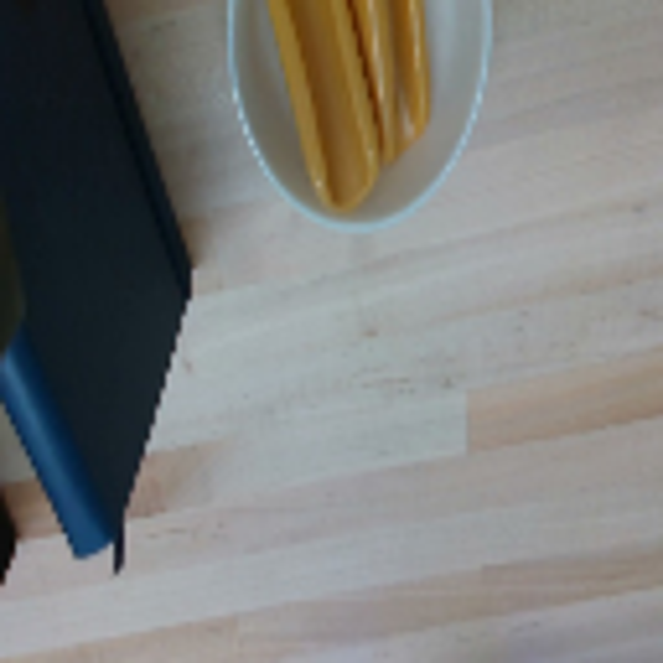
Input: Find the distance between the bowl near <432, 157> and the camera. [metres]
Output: 0.301 meters
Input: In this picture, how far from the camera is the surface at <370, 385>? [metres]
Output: 0.383 meters
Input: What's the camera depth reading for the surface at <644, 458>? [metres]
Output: 0.405 meters
